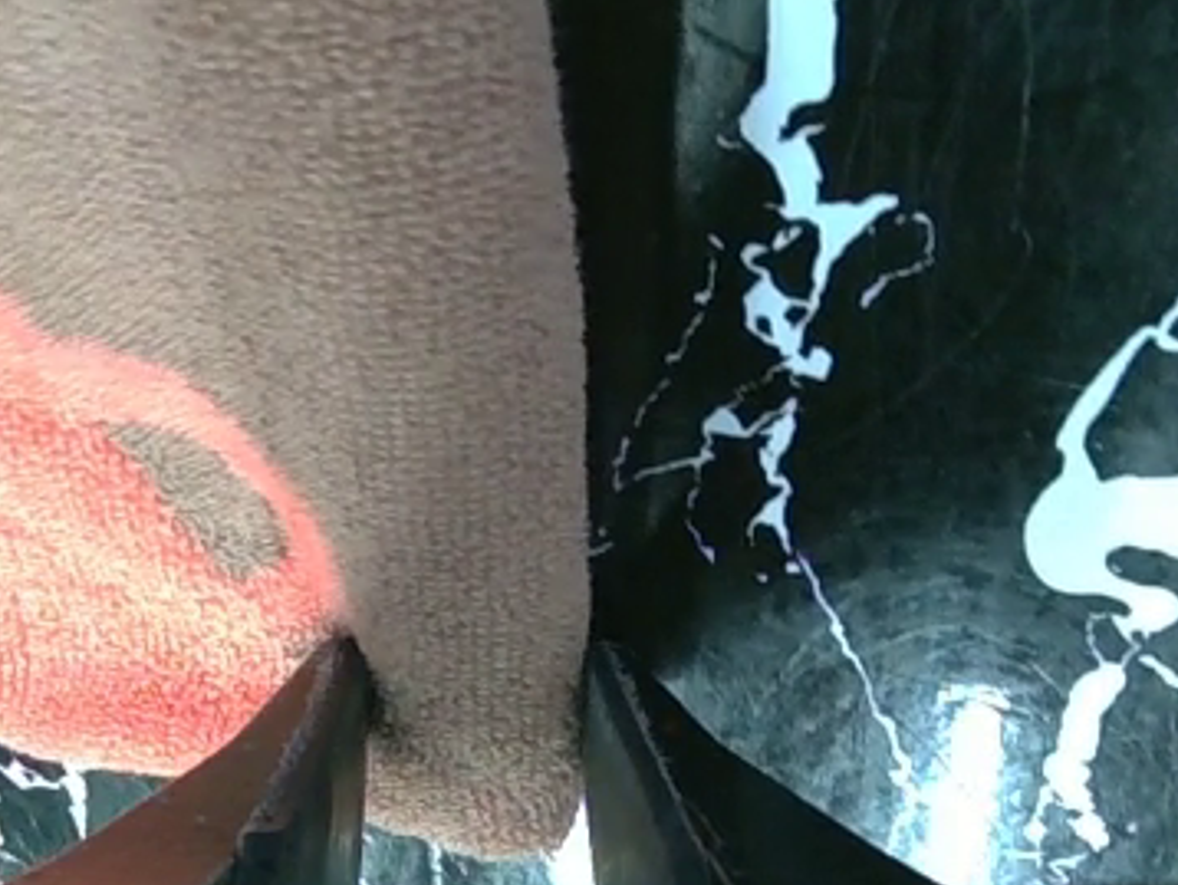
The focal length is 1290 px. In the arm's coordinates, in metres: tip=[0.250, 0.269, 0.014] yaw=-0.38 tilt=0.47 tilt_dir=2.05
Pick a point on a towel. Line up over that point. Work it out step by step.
Towel: at (4, 281)
Where the gripper would land: (475, 675)
Error right in the picture ≈ -0.048 m
Error up in the picture ≈ 0.045 m
Picture right, in the arm's axes = (cos(yaw), sin(yaw)) = (cos(-0.38), sin(-0.38)) = (0.929, -0.371)
Picture up, in the arm's axes = (-sin(yaw), cos(yaw)) = (0.371, 0.929)
Move = error right × picture right + error up × picture up = -0.048 × (0.929, -0.371) + 0.045 × (0.371, 0.929) = (-0.028, 0.060) m
Target = tip + move = (0.250, 0.269) + (-0.028, 0.060) = (0.222, 0.329) m
Length of the move = √((-0.028)² + 0.060²) = 0.066 m
Lined up to begin with (within 0.02 m)? 0.066 ≥ 0.02, so no
